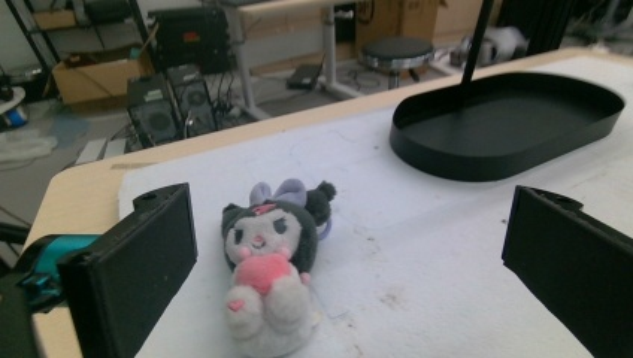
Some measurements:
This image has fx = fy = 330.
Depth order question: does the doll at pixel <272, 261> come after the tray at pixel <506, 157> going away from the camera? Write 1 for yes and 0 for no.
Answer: 0
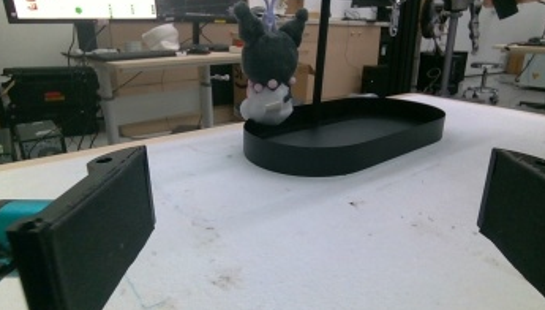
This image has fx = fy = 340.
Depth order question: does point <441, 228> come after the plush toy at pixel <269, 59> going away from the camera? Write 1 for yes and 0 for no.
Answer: 0
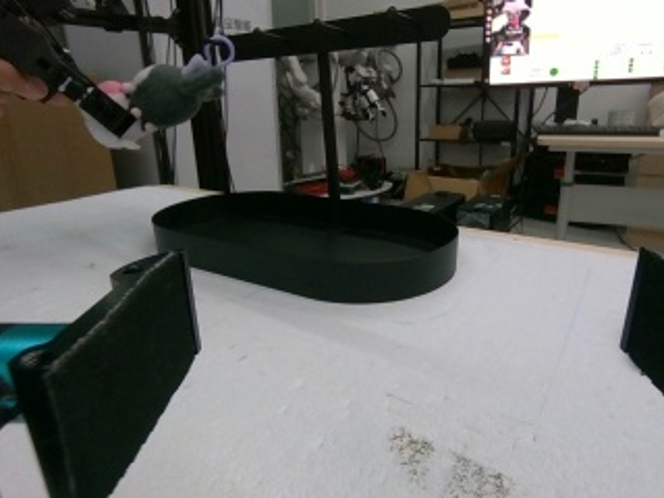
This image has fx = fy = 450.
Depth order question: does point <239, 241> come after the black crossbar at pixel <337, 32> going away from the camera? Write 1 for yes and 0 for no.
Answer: 1
